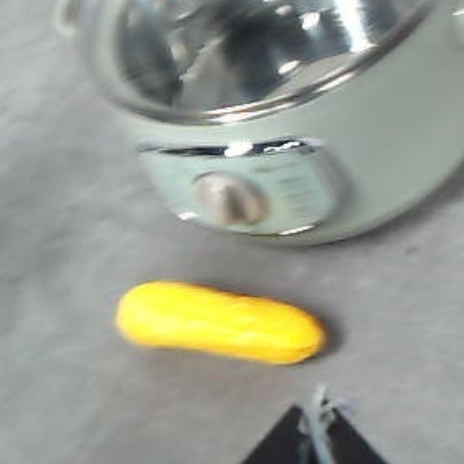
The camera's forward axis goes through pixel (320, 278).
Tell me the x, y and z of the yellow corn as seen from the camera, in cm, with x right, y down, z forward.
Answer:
[-9.5, 2.1, 44.6]
